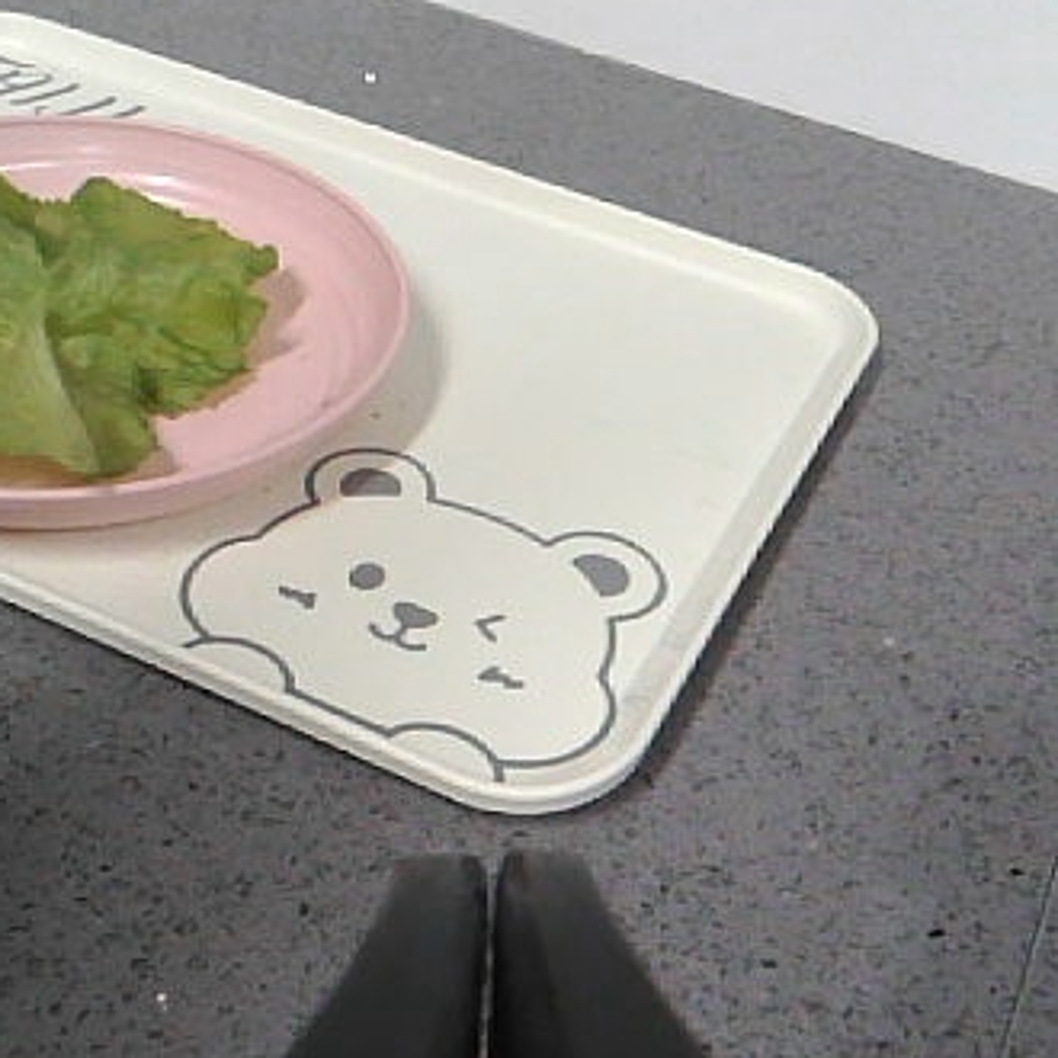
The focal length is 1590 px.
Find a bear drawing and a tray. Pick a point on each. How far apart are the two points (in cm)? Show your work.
Bear drawing: pixel (392, 607), depth ~ 41.1 cm
Tray: pixel (479, 591), depth ~ 41.9 cm
Difference in the image plane ~ 2.3 cm
Depth difference = 41.9 - 41.1 = 0.8 cm
Straight-line distance = sqrt(difference in the image plane**2 + depth difference**2) = sqrt(2.3**2 + 0.8**2) = 2.4 cm
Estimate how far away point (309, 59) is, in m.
0.665
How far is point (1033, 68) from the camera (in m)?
0.626
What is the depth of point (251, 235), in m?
0.518
